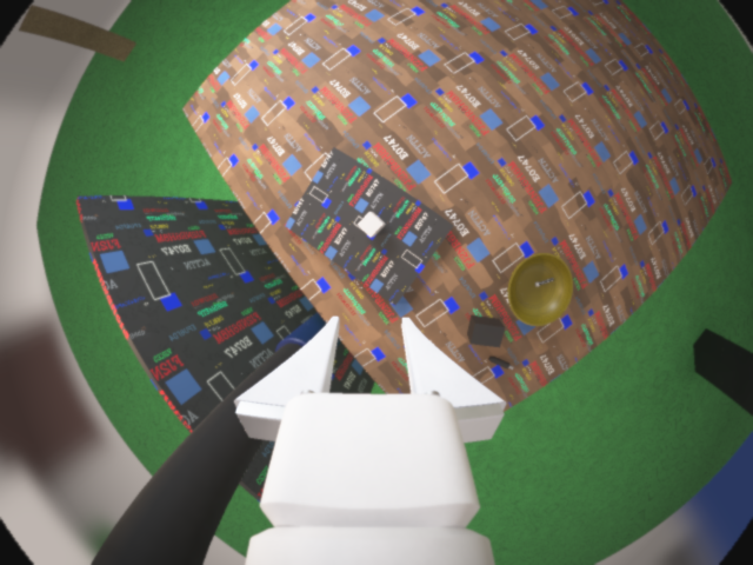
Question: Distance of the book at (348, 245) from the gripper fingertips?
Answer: 11.6 inches

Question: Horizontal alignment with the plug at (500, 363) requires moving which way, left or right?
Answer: right

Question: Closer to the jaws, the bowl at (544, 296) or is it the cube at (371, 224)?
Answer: the cube

